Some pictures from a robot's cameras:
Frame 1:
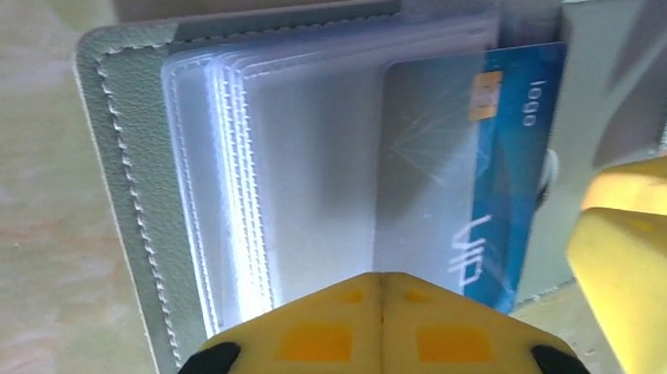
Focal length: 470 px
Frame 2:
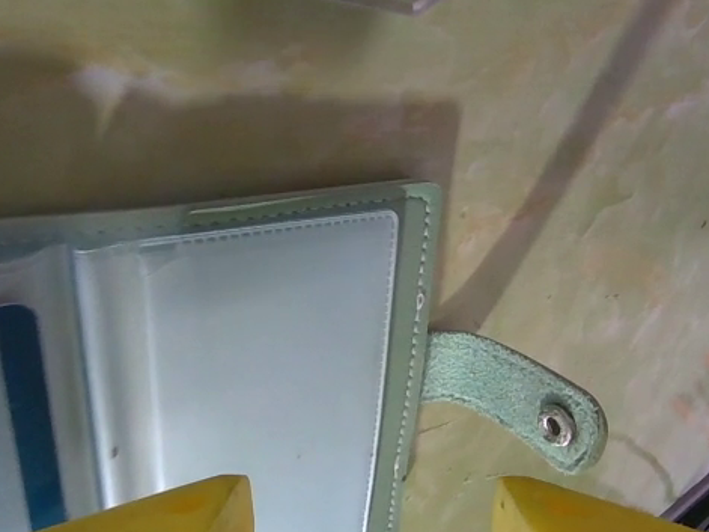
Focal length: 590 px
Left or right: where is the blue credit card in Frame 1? right
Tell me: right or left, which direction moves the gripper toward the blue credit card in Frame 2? left
